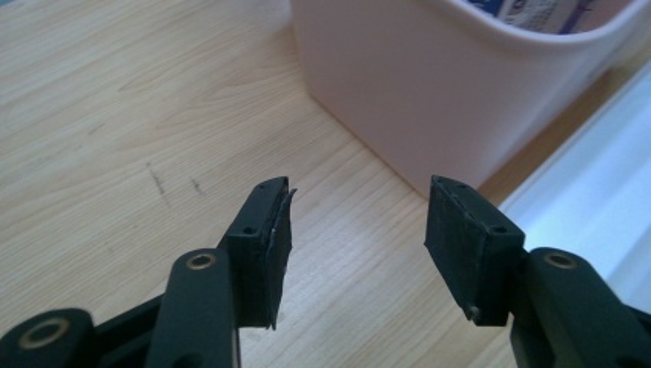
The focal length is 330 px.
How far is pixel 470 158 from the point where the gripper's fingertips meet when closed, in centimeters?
8.1

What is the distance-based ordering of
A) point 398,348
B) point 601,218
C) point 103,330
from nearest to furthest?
point 103,330, point 398,348, point 601,218

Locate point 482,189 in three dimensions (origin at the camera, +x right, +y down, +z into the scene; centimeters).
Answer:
(10.1, 0.3, 21.3)

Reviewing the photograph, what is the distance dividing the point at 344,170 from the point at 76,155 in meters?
0.20

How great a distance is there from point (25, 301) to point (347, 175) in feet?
0.68

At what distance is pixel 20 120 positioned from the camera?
0.26 meters

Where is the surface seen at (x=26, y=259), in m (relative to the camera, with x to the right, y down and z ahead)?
(-0.187, 0.047, 0.206)

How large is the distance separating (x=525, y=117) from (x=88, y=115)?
11.52 inches

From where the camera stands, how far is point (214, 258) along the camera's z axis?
0.07 meters

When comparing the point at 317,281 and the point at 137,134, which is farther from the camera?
the point at 137,134

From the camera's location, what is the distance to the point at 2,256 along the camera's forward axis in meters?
0.21

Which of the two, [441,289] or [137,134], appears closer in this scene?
[441,289]

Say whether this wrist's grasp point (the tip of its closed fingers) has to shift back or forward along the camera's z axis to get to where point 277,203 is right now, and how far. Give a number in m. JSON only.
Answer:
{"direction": "back", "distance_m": 0.023}

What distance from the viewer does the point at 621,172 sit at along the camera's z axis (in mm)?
213

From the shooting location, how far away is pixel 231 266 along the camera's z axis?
2.74 inches

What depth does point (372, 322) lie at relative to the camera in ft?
0.59

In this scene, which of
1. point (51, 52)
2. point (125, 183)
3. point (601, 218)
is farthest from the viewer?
point (51, 52)

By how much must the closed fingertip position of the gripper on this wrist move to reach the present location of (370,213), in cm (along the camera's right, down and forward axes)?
(1.8, 1.1, 9.5)

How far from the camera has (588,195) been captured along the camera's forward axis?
0.679 feet

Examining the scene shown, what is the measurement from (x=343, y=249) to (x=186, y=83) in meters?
0.18

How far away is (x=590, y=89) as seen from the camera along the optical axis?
24.3 centimetres

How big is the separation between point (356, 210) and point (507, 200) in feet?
0.31

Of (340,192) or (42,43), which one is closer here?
(340,192)

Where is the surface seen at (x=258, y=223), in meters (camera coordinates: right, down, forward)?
(-0.016, 0.009, 0.078)

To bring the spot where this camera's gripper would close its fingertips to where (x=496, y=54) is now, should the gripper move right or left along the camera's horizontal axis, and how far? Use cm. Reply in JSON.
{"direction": "right", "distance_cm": 4.5}

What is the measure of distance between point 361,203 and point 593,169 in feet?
0.50

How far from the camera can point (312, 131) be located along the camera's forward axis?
240 mm
